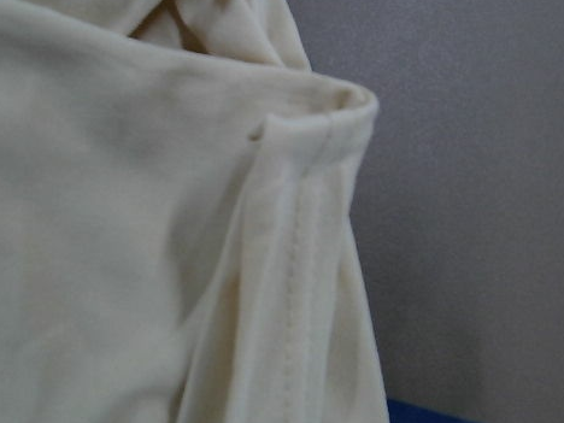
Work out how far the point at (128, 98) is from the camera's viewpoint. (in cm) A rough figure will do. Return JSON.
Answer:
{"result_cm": 14}
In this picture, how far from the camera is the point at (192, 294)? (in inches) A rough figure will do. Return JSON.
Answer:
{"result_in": 5}
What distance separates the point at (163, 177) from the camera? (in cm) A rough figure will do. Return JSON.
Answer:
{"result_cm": 14}
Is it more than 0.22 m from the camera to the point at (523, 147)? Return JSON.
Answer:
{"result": false}
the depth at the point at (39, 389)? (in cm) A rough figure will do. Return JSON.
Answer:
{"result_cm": 13}
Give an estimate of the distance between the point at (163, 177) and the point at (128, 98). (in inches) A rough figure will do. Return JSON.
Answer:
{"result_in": 1}
